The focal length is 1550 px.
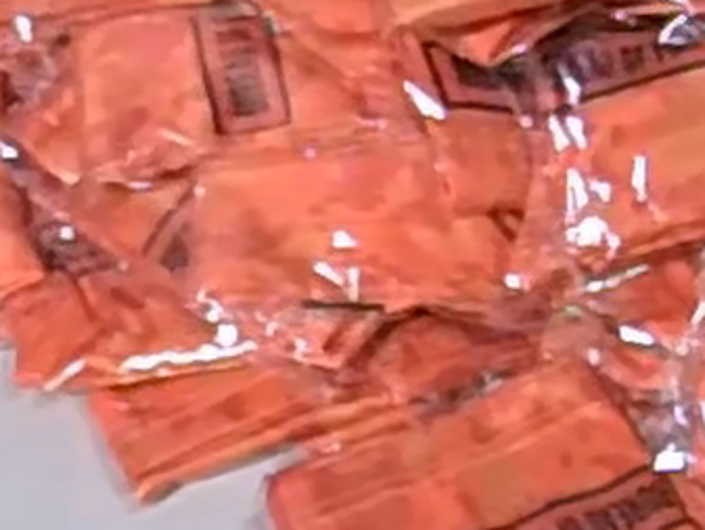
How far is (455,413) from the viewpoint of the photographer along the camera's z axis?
54.4 cm

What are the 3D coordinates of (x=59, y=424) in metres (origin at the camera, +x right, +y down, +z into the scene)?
(-0.104, 0.057, 0.560)

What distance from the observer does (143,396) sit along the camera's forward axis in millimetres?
555

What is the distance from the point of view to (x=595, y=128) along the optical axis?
52.2cm

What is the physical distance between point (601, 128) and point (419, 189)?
0.214ft

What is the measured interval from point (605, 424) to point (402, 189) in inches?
4.20

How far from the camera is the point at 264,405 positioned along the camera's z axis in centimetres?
54.5

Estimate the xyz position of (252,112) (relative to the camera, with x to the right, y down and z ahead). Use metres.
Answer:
(-0.035, -0.053, 0.551)

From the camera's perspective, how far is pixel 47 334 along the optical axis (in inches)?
22.32

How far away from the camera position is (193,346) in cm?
55.3

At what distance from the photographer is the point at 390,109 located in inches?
21.53

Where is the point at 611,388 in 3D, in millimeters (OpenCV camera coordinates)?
(92, 44, 545)

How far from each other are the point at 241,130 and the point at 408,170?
0.200 ft

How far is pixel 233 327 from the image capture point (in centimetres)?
53.6

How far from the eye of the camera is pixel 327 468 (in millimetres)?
527
